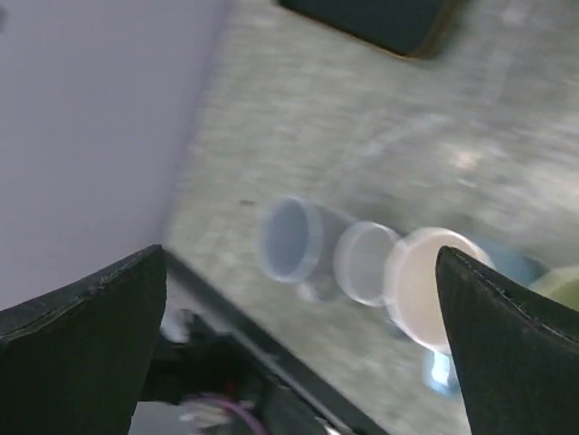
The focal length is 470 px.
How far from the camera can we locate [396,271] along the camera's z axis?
347 millimetres

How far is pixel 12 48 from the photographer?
2.128 feet

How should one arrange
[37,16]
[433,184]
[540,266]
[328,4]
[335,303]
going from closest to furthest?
[540,266]
[433,184]
[335,303]
[328,4]
[37,16]

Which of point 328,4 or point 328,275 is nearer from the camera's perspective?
point 328,275

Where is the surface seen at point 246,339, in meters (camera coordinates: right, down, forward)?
(-0.058, 0.163, 0.642)

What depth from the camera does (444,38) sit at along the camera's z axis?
1.530 ft

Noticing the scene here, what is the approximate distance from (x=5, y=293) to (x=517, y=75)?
2.521 feet

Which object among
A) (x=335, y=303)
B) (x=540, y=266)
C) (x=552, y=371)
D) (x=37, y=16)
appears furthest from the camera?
(x=37, y=16)

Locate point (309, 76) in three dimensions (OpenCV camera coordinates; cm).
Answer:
(2.6, -18.6, 61.3)

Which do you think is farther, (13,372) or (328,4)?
(328,4)

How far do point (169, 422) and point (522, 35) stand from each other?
0.714 metres

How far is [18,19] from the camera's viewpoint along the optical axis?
2.105 feet

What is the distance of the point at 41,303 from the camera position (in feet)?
0.326

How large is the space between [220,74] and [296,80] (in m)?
0.197

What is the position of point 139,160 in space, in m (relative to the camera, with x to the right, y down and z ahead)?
(-0.252, -0.097, 0.804)

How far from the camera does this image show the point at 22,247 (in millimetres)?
739

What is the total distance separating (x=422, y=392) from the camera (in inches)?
17.31

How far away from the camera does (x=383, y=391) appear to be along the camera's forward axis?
47.2 cm

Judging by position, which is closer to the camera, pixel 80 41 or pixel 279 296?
pixel 279 296

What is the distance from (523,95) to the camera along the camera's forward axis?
0.400 meters

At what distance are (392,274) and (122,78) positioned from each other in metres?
0.585

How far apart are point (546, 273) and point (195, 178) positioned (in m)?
0.571
